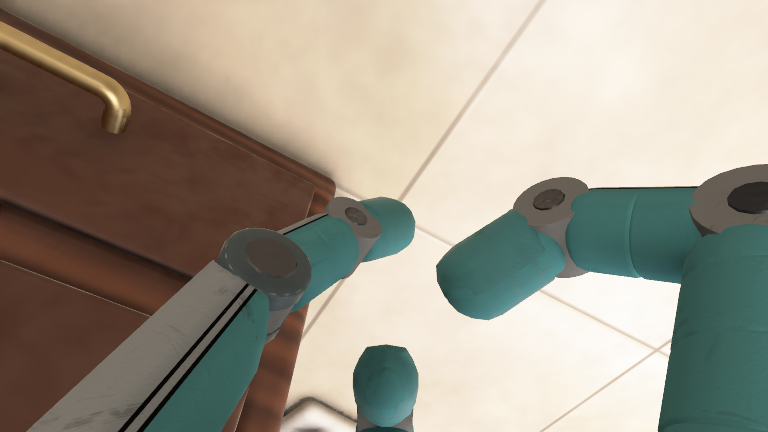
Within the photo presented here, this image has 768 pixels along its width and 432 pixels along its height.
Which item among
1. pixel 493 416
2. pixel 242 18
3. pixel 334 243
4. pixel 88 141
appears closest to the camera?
pixel 334 243

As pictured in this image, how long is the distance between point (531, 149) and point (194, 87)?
35.1 centimetres

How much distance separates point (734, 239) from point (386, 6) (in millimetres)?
366

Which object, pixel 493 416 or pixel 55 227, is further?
pixel 493 416

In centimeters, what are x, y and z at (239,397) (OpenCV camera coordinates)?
(-2.7, 3.4, 8.0)

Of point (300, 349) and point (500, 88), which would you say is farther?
point (300, 349)

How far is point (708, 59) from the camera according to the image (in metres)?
0.400

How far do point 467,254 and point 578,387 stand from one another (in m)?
0.675

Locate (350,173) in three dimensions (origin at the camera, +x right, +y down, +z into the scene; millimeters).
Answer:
(-37, -47, 471)

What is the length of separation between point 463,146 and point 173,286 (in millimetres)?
309

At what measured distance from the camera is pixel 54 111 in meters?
0.306

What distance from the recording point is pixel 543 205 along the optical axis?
0.110 metres

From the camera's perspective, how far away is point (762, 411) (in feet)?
0.180

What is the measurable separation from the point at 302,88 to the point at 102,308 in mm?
277

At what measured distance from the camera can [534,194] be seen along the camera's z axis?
116 millimetres

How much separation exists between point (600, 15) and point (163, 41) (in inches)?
15.83

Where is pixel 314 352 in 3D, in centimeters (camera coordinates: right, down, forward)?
(-10.3, 20.3, 63.3)

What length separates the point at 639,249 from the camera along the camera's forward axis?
0.301 feet

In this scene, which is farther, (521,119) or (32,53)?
(521,119)

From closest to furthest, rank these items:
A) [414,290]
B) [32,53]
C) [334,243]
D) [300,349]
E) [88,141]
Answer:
[334,243], [32,53], [88,141], [414,290], [300,349]

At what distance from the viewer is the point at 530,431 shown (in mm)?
732

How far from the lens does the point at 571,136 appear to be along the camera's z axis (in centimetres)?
44.3

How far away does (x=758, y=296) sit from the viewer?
66mm
